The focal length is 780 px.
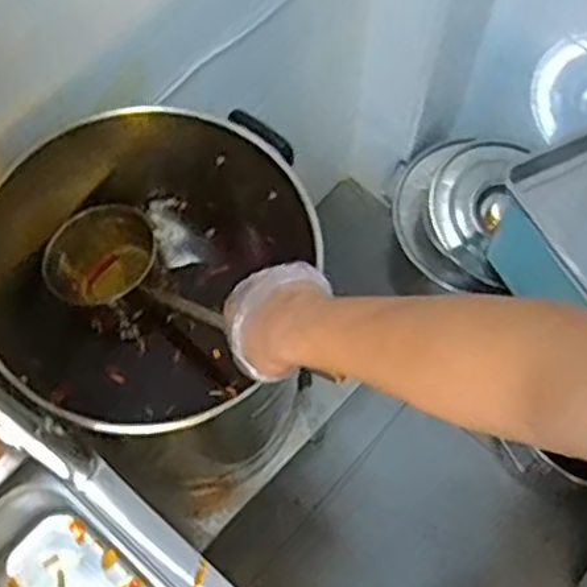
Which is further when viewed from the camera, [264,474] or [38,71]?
[38,71]

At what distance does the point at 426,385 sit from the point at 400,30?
1.072 m

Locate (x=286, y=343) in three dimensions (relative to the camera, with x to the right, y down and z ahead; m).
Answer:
(-0.005, 0.038, 0.592)

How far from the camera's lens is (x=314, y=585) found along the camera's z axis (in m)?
1.436

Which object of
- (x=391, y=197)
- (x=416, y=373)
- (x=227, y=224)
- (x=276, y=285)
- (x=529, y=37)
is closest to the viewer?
(x=416, y=373)

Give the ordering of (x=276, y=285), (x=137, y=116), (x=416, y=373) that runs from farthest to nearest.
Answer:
(x=137, y=116) → (x=276, y=285) → (x=416, y=373)

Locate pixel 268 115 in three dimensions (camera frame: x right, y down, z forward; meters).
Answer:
(-0.051, -0.359, 1.622)

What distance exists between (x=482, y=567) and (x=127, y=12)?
1.194m

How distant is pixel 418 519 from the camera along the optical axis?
1444 mm

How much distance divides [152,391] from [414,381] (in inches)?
20.36

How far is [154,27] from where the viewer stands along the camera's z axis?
4.802ft

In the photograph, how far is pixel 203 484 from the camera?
45.10 inches

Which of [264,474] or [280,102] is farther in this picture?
[280,102]

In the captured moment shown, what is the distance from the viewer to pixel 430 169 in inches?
59.96

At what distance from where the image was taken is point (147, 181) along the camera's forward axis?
0.948 meters

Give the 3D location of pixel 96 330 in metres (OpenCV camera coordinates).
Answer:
(-0.234, 0.045, 0.928)

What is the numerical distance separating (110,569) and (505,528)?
83.2 centimetres

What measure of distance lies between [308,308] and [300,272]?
4.28 inches

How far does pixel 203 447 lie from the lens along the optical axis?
114.2cm

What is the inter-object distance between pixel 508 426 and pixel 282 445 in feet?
2.508

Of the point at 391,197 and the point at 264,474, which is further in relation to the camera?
the point at 391,197

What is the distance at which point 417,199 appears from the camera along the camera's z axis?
148.2 cm

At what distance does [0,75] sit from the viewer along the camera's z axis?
55.80 inches
